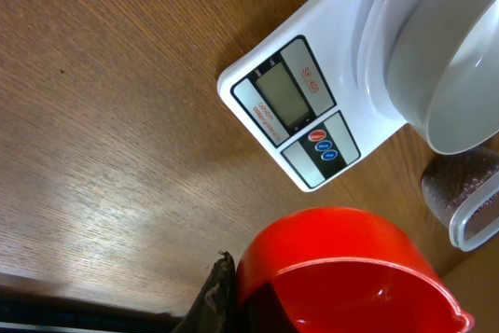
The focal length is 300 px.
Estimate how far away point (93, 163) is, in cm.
19.7
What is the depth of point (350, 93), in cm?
22.4
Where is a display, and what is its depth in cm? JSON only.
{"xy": [274, 83], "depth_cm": 19.7}
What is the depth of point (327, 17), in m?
0.180
